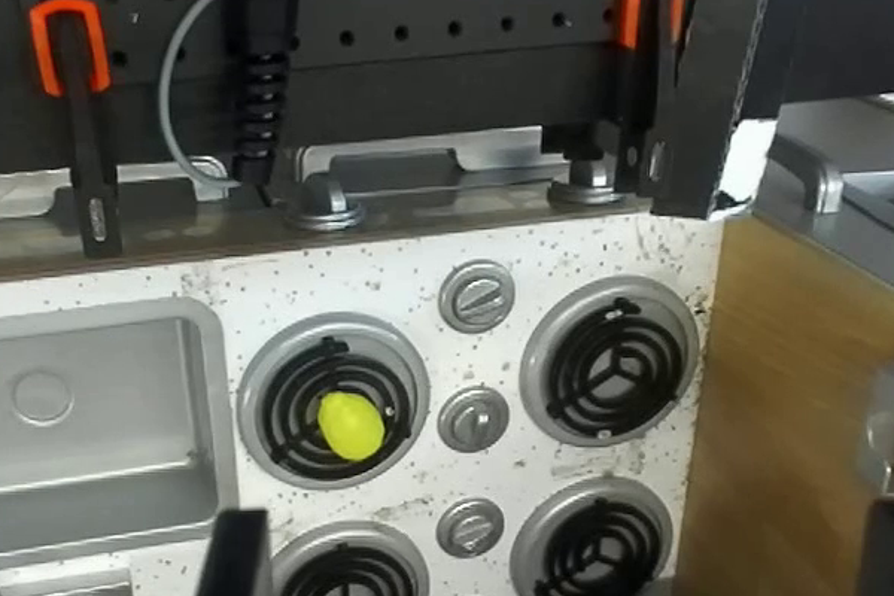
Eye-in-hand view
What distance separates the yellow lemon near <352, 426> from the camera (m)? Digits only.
0.720
